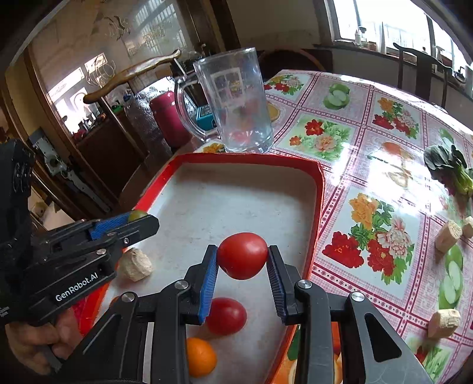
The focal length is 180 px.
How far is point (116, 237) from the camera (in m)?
0.110
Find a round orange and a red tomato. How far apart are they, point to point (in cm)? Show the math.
Round orange: at (201, 354), depth ≈ 9.4 cm
Red tomato: at (242, 255), depth ≈ 10.7 cm
Gap across the image ≈ 8.1 cm
Depth gap = 10.7 − 9.4 = 1.3 cm
Straight-line distance = √(gap across the image² + depth gap²) = √(8.1² + 1.3²) = 8.2 cm
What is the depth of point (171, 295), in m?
0.069
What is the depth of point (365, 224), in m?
0.154
